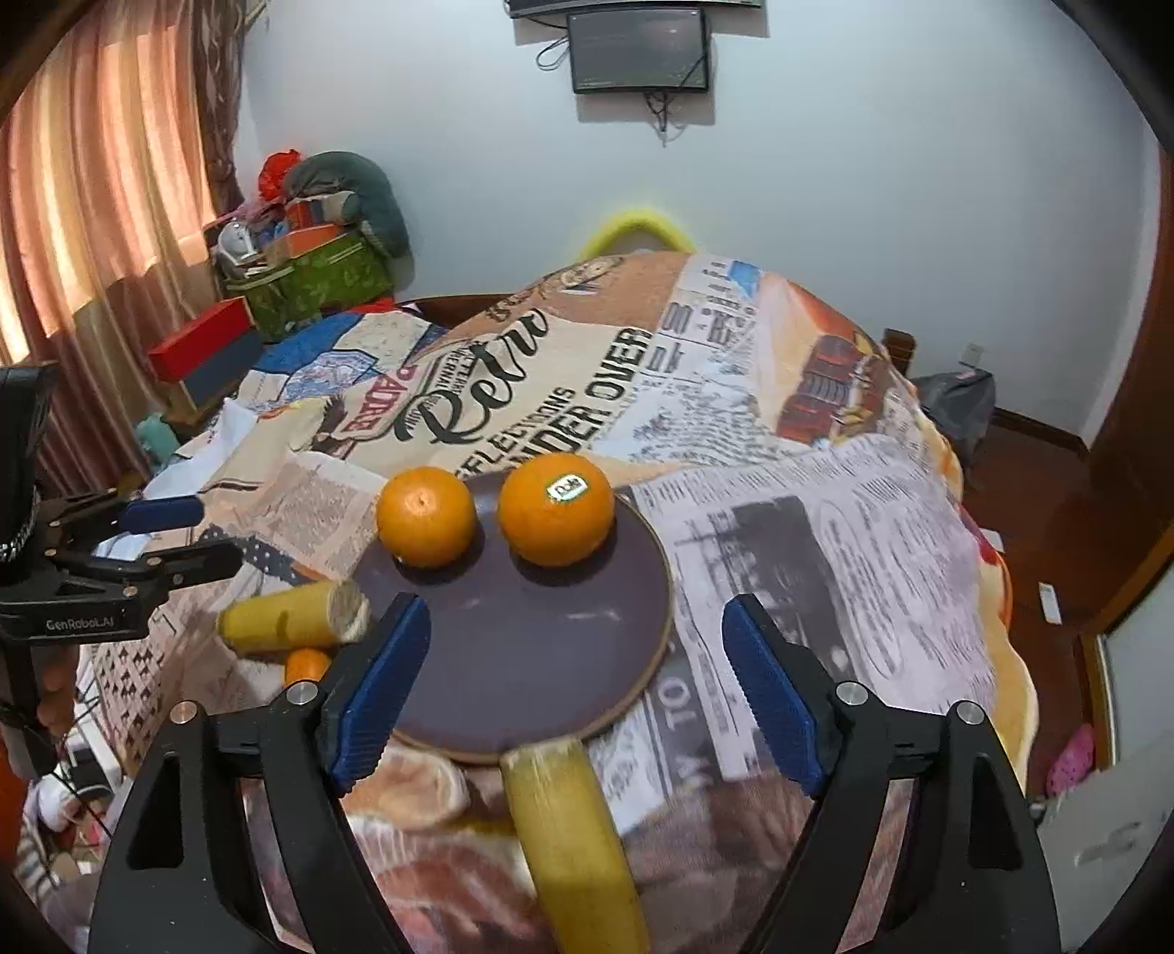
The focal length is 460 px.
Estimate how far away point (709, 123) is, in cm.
96.2
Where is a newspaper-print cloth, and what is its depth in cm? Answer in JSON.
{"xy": [784, 465], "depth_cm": 33.4}
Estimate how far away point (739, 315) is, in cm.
52.2
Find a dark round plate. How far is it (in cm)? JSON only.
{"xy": [536, 654], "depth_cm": 23.0}
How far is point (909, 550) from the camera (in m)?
0.256
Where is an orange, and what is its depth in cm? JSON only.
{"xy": [556, 505], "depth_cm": 23.9}
